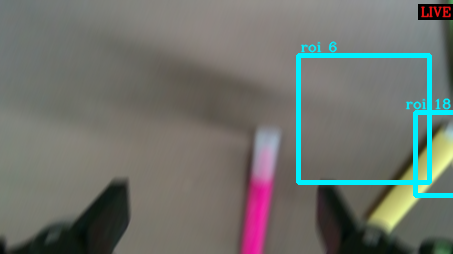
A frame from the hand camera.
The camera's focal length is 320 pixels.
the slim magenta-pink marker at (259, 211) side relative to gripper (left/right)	Right.
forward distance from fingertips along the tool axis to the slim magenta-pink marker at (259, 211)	6.7 cm.
